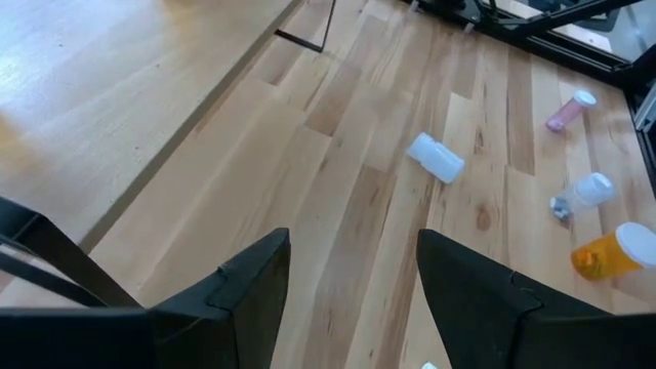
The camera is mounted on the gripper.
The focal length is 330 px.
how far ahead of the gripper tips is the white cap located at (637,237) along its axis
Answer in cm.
About 19.4 cm along the axis.
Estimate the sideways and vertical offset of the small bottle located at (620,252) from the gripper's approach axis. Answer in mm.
Go 275 mm right and 115 mm down.
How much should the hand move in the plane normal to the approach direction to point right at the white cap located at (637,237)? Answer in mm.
Go 293 mm right and 102 mm down.
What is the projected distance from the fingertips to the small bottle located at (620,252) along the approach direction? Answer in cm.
18.7 cm forward.
